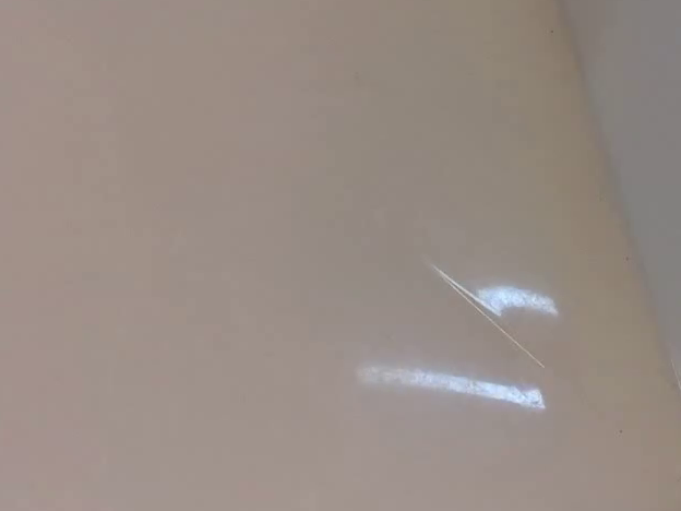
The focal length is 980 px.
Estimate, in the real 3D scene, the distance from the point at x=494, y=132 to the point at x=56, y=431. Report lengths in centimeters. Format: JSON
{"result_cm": 18.2}
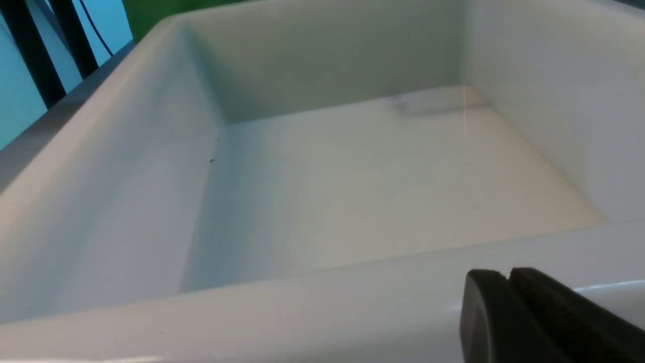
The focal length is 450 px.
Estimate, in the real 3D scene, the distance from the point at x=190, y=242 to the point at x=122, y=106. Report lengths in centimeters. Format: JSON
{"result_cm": 13.4}
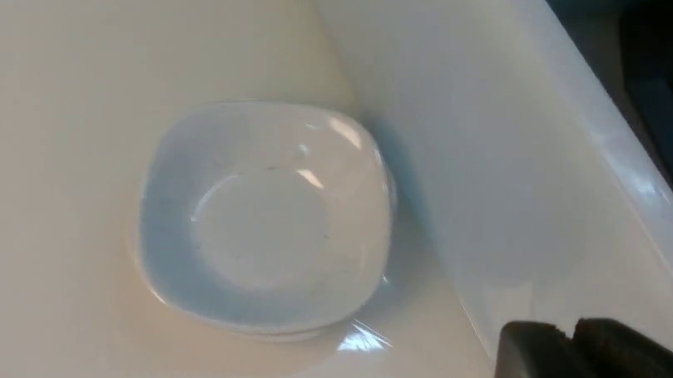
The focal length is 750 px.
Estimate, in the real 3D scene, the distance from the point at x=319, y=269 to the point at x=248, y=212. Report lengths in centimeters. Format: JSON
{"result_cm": 5.0}
